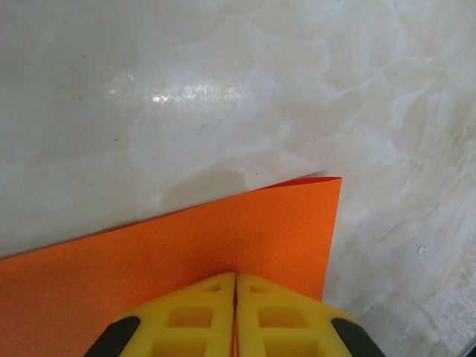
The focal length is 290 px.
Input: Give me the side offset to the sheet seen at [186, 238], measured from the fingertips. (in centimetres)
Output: Should be 1.3 cm left.
